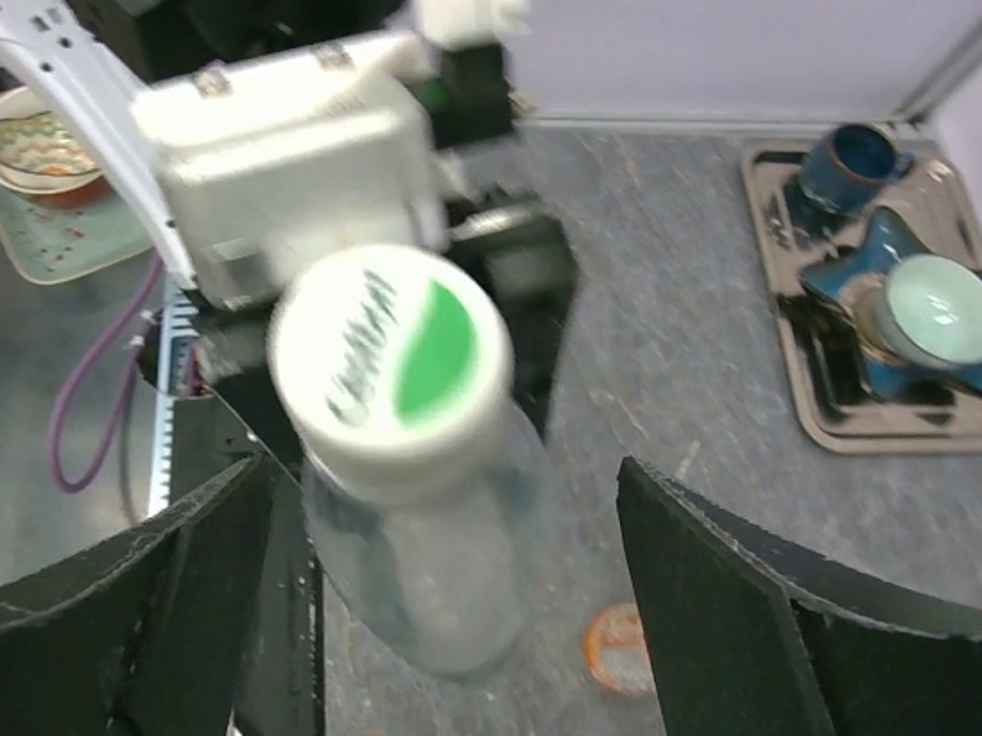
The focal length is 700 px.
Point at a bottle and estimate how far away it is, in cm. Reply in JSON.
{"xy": [427, 489], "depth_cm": 9.6}
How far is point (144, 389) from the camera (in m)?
0.591
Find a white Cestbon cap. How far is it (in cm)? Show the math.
Pixel: (387, 342)
Edges: (339, 252), (450, 481)
Apparent size = √((450 - 339)² + (481 - 252)²) = 254 px
Real size ≈ 3.7 cm
Distance from the camera = focal length · real size / apparent size = 700 · 3.7 / 254 = 10.2 cm
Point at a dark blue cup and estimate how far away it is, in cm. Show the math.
Pixel: (848, 167)
Edges: (821, 139), (876, 194)
Apparent size = √((876 - 821)² + (194 - 139)²) = 78 px
Real size ≈ 7.8 cm
Distance from the camera = focal length · real size / apparent size = 700 · 7.8 / 78 = 70.0 cm
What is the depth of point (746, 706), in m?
0.085
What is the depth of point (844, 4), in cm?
70.6
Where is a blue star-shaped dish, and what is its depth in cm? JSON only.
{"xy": [889, 240], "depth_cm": 68.7}
